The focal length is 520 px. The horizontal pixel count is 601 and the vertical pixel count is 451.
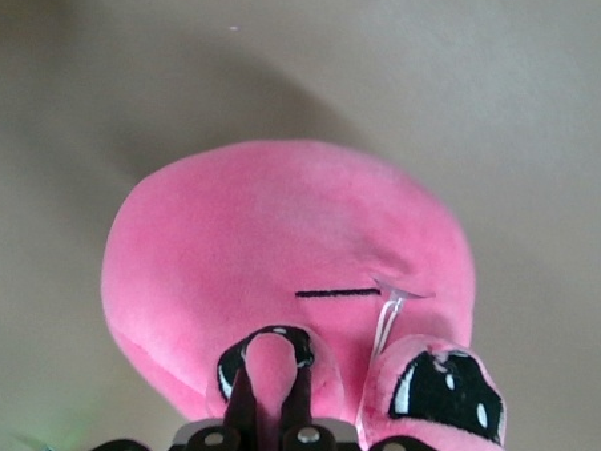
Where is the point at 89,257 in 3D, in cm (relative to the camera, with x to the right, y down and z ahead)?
(-23.0, 3.5, 56.5)

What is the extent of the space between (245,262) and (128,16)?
34.9 centimetres

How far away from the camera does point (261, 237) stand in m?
0.234

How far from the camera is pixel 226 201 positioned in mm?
253

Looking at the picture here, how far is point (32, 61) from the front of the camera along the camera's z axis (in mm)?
494

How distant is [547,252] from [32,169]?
0.528 m

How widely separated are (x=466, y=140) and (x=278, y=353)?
365 millimetres

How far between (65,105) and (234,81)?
0.570 ft

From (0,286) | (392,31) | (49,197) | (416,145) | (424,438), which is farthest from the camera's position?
(0,286)

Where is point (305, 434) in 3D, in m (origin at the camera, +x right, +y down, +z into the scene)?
(0.001, 0.048, 0.120)

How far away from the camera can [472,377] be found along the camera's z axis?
0.579 ft

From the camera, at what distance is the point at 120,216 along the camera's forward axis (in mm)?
281

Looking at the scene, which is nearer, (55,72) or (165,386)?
(165,386)

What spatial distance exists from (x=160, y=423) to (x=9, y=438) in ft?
0.699

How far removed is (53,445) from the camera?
2.211ft

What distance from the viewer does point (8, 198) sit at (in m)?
0.551

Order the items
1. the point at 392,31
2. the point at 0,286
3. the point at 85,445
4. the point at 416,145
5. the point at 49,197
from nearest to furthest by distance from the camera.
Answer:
the point at 392,31
the point at 416,145
the point at 49,197
the point at 0,286
the point at 85,445

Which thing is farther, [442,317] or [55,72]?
[55,72]

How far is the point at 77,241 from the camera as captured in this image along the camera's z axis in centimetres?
56.0

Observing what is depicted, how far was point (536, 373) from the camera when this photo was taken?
1.800 feet

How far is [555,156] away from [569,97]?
5.3cm

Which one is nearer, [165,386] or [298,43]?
[165,386]

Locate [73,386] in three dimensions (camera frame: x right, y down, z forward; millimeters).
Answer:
(-277, 196, 635)
